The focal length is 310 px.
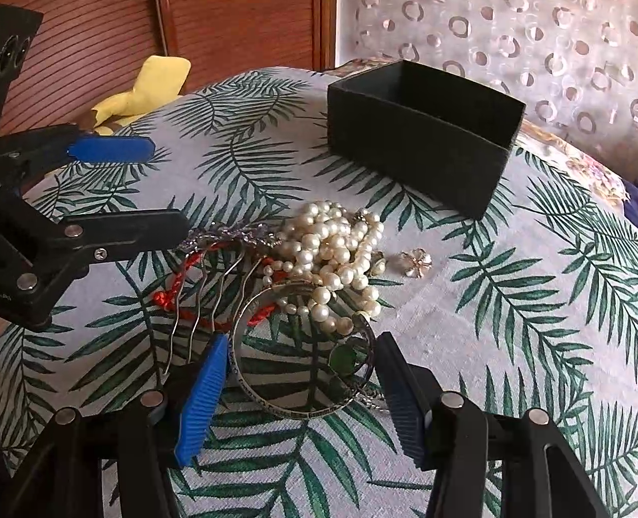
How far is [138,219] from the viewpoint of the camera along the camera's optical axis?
10.3cm

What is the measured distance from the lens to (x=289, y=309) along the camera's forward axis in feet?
0.474

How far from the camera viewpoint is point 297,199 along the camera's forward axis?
0.645 ft

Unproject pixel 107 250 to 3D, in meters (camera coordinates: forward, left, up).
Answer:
(0.092, 0.075, 0.003)

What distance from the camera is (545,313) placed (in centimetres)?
14.1

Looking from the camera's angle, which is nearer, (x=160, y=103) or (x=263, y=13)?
(x=160, y=103)

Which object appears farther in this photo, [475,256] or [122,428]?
[475,256]

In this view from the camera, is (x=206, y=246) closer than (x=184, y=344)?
No

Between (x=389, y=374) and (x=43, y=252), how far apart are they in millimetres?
124

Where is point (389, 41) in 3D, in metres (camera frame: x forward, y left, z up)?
(1.704, -0.501, 1.485)

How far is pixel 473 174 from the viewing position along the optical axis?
0.541 feet

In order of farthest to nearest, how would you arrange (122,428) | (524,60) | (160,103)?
(524,60) > (160,103) > (122,428)

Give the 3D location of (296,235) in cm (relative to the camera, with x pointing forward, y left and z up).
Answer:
(16.4, 1.2, 1.2)

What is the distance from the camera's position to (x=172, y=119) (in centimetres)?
29.1

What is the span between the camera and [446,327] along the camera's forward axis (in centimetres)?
13.9

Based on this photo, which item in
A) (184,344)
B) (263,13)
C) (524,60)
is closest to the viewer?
(184,344)

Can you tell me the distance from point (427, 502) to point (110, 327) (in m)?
0.172

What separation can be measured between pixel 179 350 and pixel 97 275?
84 millimetres

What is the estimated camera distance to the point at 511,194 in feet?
0.680

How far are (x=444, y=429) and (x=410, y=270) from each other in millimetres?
98

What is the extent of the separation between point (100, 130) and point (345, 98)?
527 millimetres

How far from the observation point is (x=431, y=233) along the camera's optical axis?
0.178m

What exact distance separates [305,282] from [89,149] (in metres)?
0.161
